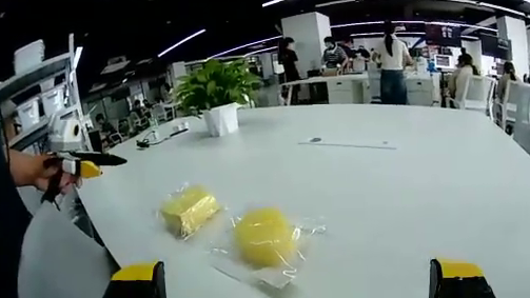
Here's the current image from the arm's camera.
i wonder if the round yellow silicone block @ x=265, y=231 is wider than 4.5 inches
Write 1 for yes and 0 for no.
0

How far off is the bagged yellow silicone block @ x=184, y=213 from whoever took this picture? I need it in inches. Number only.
13.3

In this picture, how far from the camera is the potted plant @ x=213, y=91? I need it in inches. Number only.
30.8

